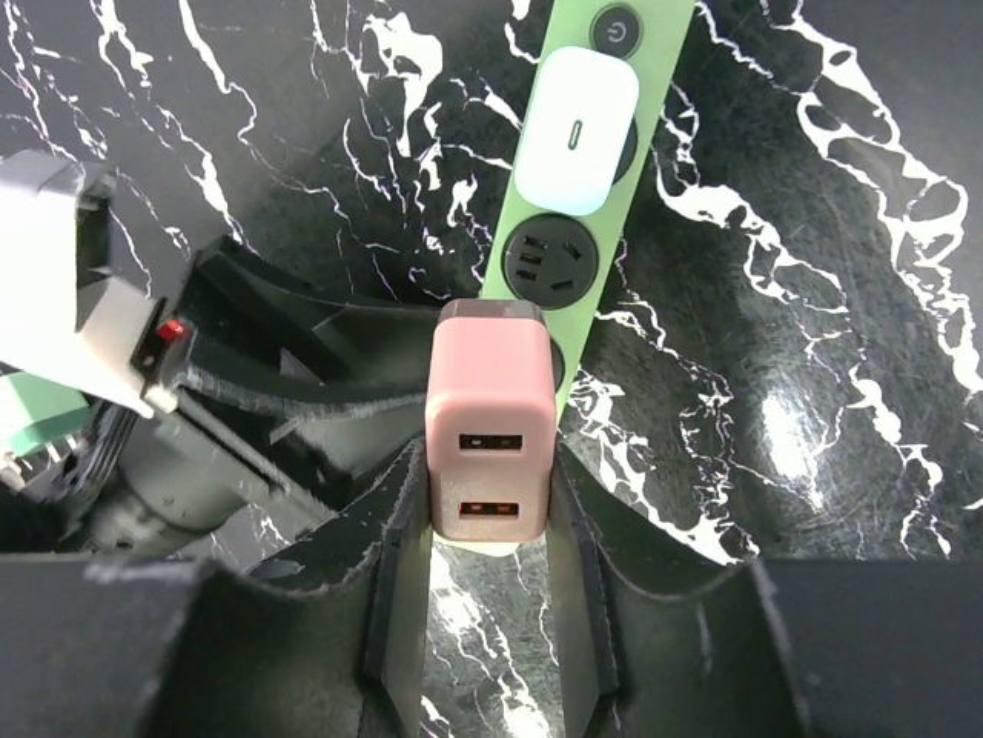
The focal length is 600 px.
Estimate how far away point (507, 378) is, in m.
0.120
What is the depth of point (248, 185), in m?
0.299
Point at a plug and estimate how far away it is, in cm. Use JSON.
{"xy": [489, 423], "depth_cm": 11.9}
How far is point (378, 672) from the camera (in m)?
0.066
